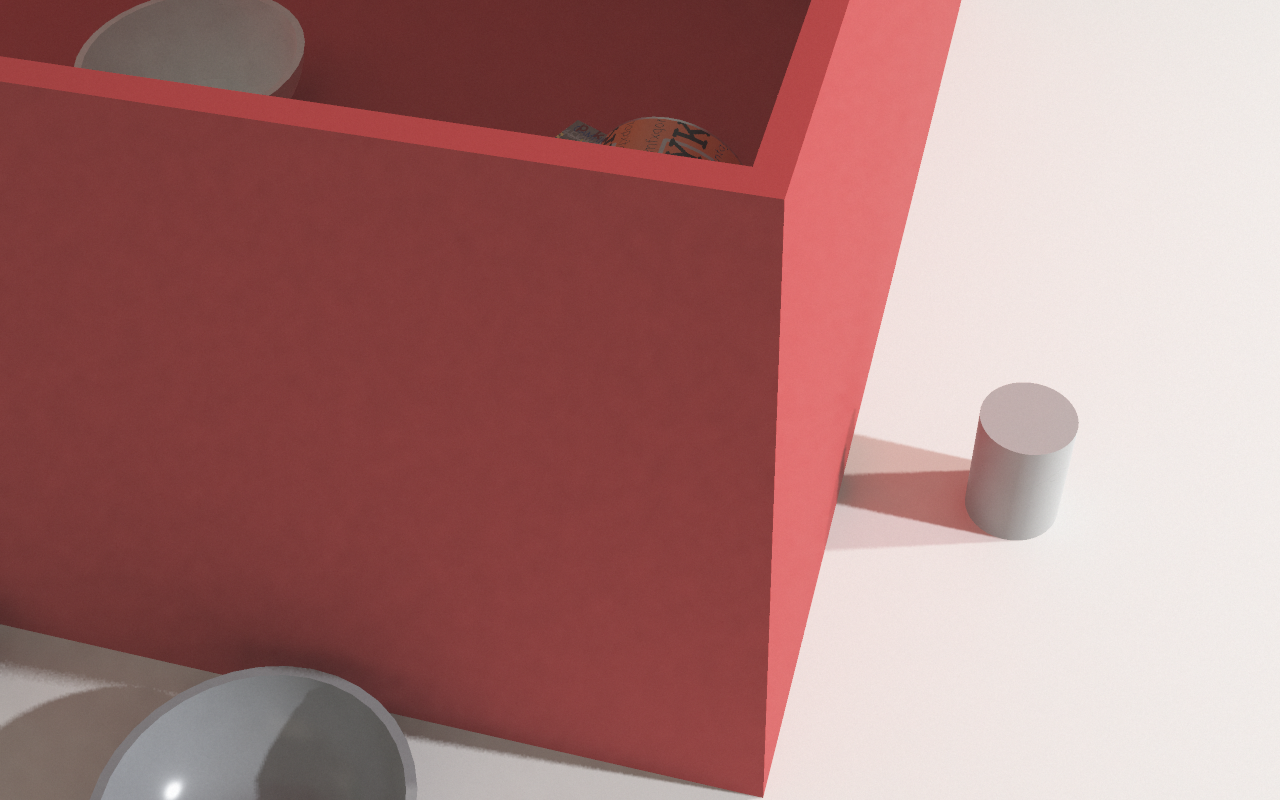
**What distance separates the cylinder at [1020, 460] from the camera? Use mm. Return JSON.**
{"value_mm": 487}

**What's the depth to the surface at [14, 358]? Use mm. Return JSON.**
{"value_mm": 399}

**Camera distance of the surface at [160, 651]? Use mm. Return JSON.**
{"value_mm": 492}

